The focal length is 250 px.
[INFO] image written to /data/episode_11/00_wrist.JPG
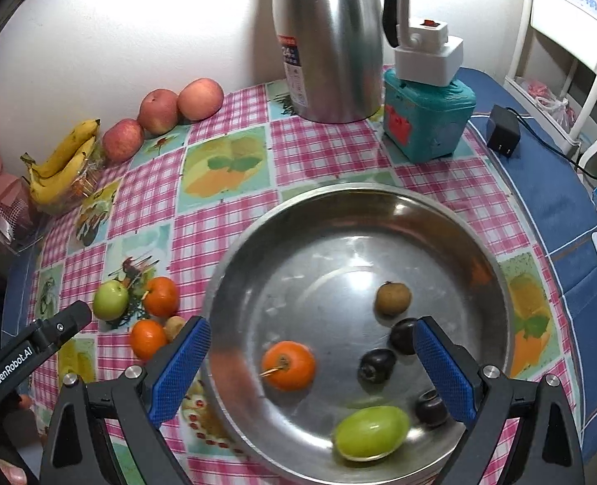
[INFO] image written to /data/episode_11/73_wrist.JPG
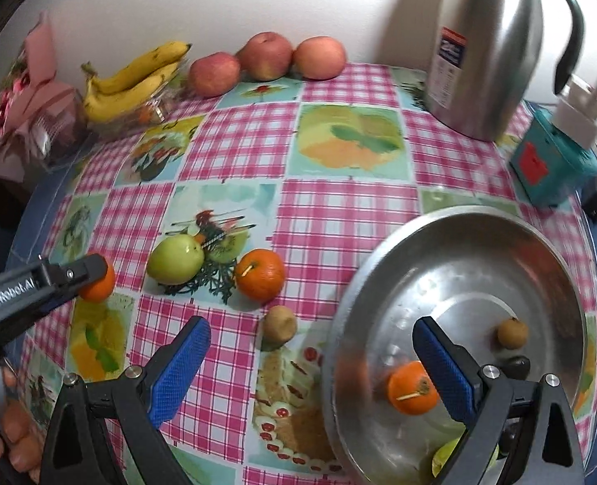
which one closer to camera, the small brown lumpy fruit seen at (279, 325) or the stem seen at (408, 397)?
It looks like the stem is nearer.
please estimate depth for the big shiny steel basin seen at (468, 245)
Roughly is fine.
The big shiny steel basin seen at (468, 245) sits about 7in away.
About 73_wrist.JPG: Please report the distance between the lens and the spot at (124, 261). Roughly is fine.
9in.
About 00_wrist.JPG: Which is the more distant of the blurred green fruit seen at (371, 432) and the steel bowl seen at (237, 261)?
The steel bowl sits farther back.
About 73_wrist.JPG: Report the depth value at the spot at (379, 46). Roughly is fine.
It's 11in away.
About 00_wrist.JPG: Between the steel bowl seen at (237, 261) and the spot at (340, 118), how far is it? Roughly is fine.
Looks like 9in.
